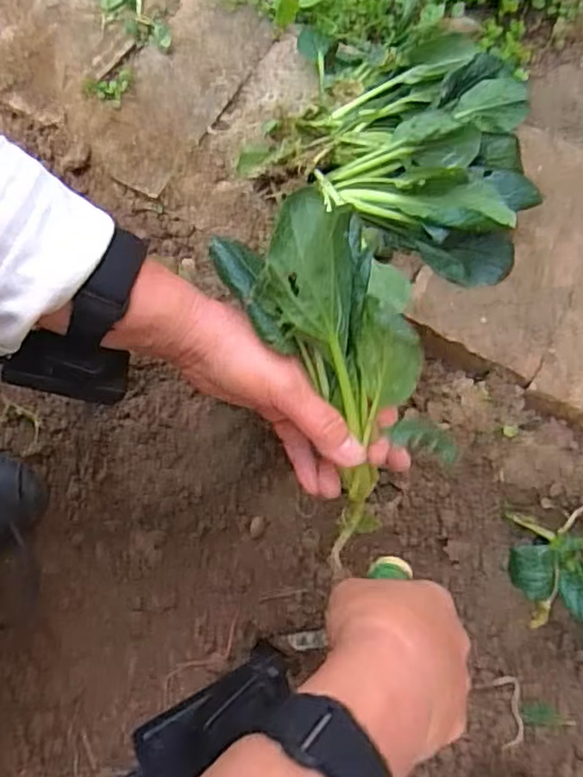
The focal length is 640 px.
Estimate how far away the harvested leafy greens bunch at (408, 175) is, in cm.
52.4
